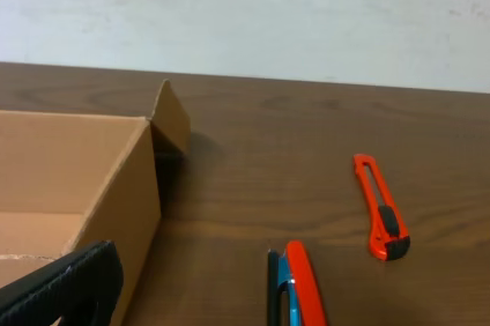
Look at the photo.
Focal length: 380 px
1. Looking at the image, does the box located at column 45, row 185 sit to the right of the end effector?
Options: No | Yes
No
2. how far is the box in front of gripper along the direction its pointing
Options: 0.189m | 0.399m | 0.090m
0.189m
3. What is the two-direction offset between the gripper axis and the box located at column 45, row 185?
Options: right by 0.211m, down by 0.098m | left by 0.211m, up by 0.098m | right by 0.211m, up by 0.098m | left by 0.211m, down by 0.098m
left by 0.211m, down by 0.098m
